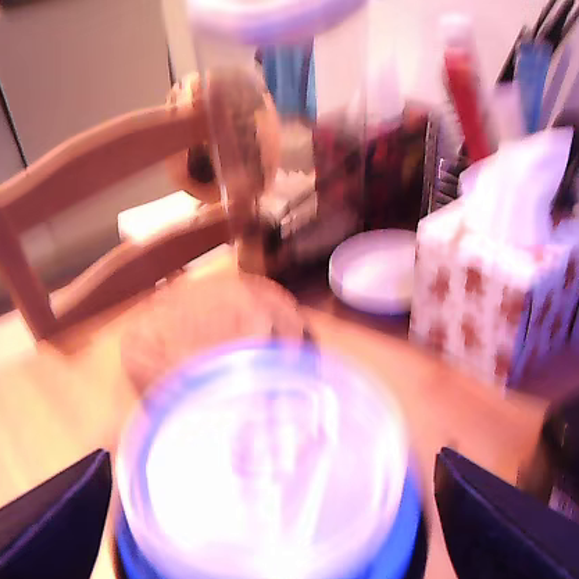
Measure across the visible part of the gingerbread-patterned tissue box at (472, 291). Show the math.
Real size ~ 14.0 cm
Edge pixels: (415, 282), (575, 308)
Size in the image = sqrt((575 - 415)**2 + (308 - 282)**2) = 162 px
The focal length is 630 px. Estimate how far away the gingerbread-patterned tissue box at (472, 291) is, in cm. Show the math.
Distance from the camera = focal length * real size / size in the image = 630 * 14.0 / 162 = 54.4 cm
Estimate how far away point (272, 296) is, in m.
0.649
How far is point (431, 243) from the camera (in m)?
0.543
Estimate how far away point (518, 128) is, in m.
0.521
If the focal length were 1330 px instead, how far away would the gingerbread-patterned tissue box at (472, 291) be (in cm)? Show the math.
Distance from the camera = focal length * real size / size in the image = 1330 * 14.0 / 162 = 114.9 cm
